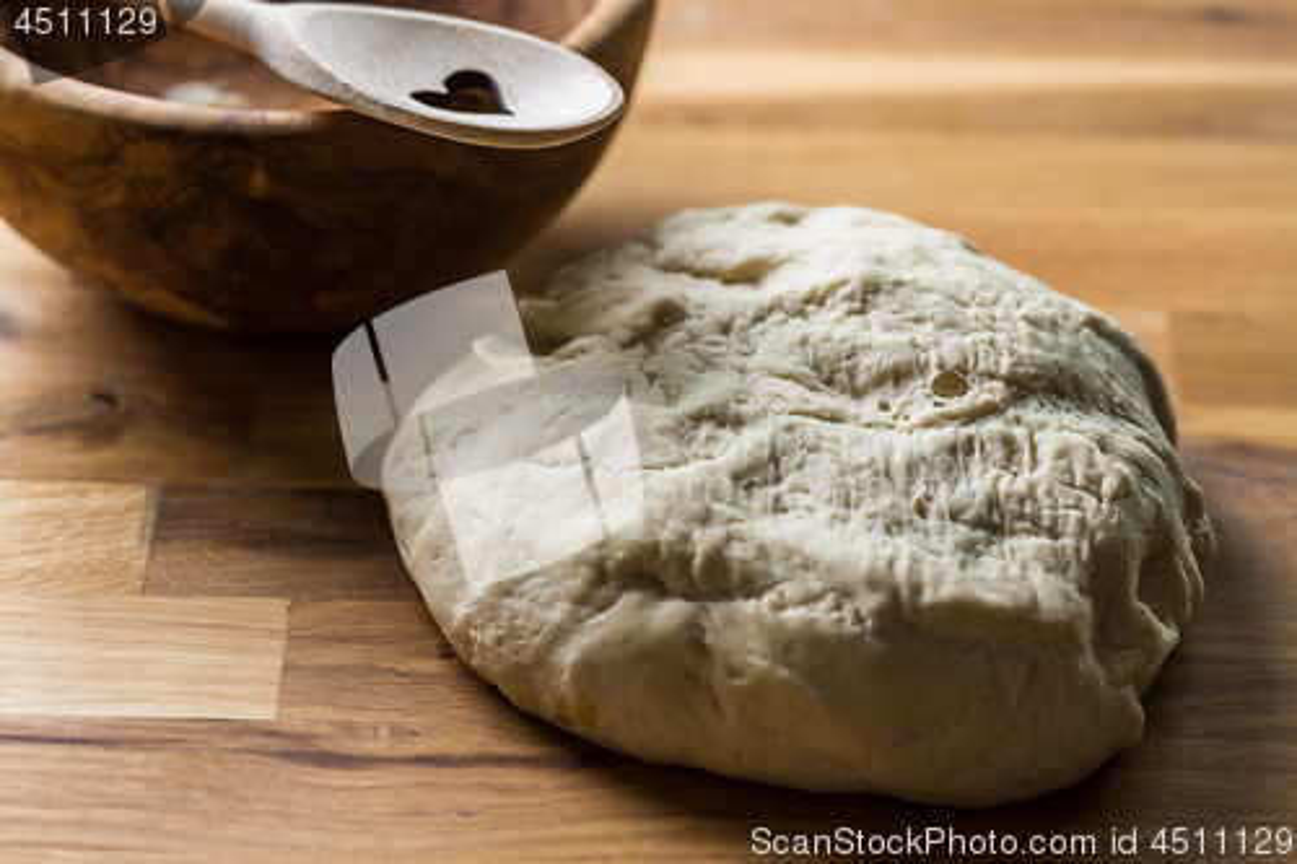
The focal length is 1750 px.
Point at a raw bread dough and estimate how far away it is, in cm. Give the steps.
Position in the image: (846, 517)
Endpoints: (387, 470), (1212, 548)
Size in pixels = √((1212 − 387)² + (548 − 470)²) = 829 px
True size ≈ 22.0 cm
Depth = focal length × true size / size in pixels = 1750 × 22.0 / 829 = 46.4 cm
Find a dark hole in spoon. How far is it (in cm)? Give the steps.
Position in the image: (465, 94)
Endpoints: (411, 94), (501, 97)
Size in pixels = √((501 − 411)² + (97 − 94)²) = 90 px
True size ≈ 2.8 cm
Depth = focal length × true size / size in pixels = 1750 × 2.8 / 90 = 54.4 cm
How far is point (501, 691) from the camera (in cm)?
48.1
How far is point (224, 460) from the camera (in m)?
0.553
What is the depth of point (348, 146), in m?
0.501
